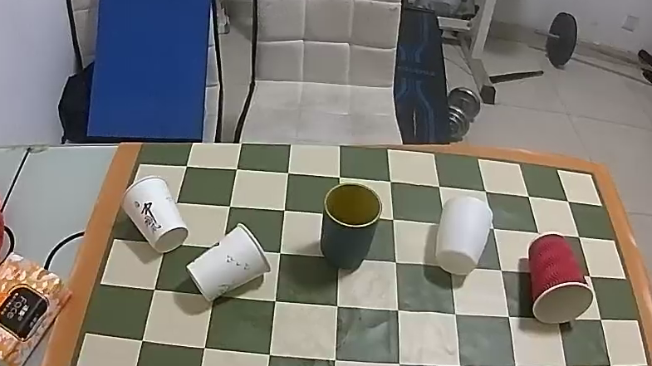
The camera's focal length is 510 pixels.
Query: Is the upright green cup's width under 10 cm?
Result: Yes
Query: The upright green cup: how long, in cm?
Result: 12 cm
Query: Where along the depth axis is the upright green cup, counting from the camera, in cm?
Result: 67 cm
